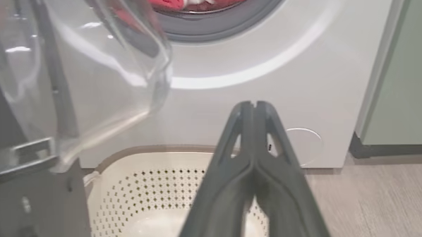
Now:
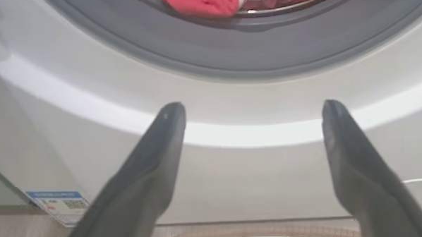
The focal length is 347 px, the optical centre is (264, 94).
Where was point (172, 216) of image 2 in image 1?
[128, 158]
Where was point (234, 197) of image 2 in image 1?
[174, 139]
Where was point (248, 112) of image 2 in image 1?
[184, 66]
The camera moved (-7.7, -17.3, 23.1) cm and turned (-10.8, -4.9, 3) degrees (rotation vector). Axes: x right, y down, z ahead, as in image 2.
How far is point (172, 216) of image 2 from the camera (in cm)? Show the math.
In image 1: (128, 158)
Lens distortion: small
Without the rotation = (128, 158) rotated by (10.8, 4.9, -3) degrees = (165, 97)
Parallax in y = 97 − 216 = -119 px
Pixels from centre = 97 − 94 = 3 px
Depth = (focal length × move down − pixels from centre × move ahead) ÷ parallax = (347 × (-17.3) − 3 × 23.1) ÷ (-119) = (-6003.1 − 69.3) ÷ (-119) = -6072.4 ÷ (-119) = 51.0 cm
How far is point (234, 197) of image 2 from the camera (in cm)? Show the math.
In image 1: (174, 139)
Lens distortion: small
Without the rotation = (174, 139) rotated by (10.8, 4.9, -3) degrees = (206, 77)
Parallax in y = 77 − 197 = -120 px
Pixels from centre = 77 − 94 = -17 px
Depth = (focal length × move down − pixels from centre × move ahead) ÷ parallax = (347 × (-17.3) − (-17) × 23.1) ÷ (-120) = (-6003.1 − (-392.7)) ÷ (-120) = -5610.4 ÷ (-120) = 46.8 cm
